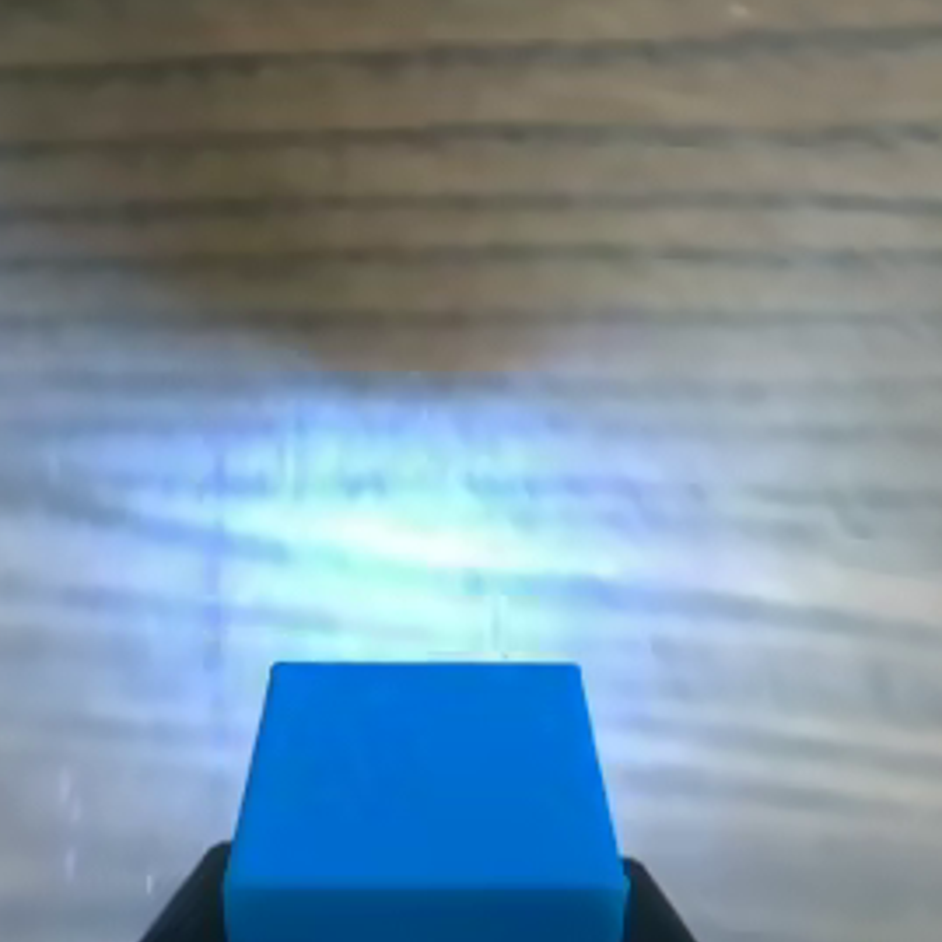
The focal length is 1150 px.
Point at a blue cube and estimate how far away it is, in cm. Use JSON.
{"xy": [421, 873], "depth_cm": 7.4}
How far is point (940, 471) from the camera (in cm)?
15.7
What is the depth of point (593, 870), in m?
0.075
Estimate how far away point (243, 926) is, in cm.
7.4
